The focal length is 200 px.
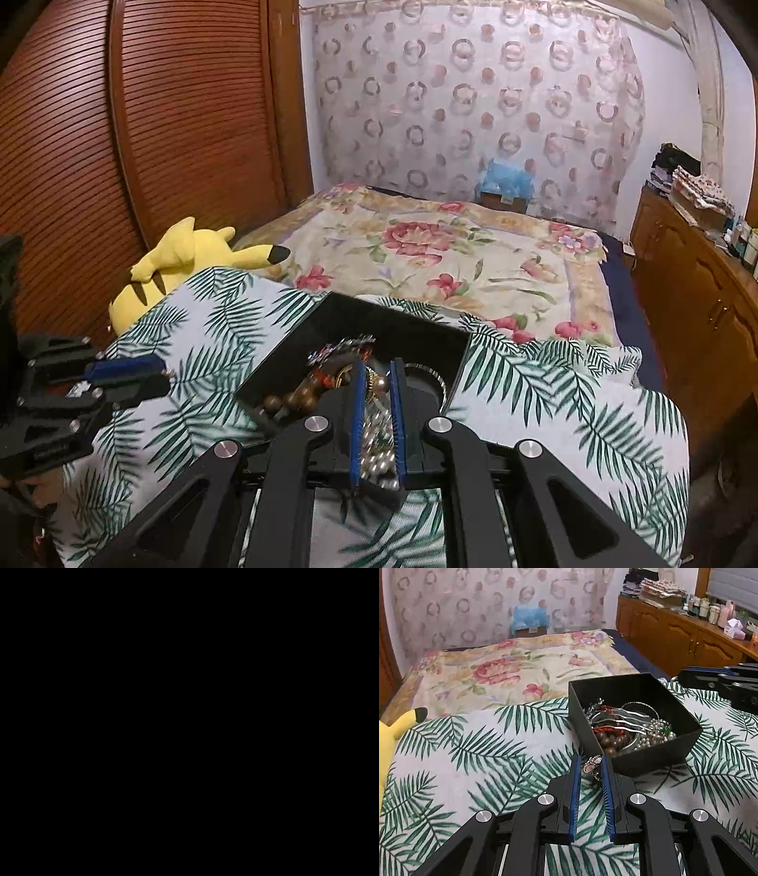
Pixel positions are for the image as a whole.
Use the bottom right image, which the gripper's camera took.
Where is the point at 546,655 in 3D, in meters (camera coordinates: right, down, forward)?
(-0.134, -0.384, 1.125)

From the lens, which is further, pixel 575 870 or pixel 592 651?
pixel 592 651

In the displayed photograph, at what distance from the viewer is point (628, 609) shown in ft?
5.91

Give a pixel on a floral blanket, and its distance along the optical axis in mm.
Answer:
[513,669], 1000 mm

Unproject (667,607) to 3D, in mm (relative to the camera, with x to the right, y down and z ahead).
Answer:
(824, -967, 1372)

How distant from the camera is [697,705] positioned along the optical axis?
317 millimetres

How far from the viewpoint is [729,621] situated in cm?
91.0

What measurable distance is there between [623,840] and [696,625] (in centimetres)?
154.1

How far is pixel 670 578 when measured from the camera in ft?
4.81

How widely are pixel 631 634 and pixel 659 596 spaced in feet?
1.92

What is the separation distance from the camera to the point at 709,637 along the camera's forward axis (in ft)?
3.41

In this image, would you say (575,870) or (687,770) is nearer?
(575,870)

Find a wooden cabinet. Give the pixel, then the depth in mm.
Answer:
[684, 640], 1253 mm

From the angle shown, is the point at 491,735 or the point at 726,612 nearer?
the point at 491,735

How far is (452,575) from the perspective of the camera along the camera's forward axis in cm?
125.9

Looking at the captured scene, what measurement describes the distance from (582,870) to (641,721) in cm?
19.2

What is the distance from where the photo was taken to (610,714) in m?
0.27

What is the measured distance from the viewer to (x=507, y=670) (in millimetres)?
992

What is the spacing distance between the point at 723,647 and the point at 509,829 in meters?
1.43

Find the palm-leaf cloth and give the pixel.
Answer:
[477, 759]
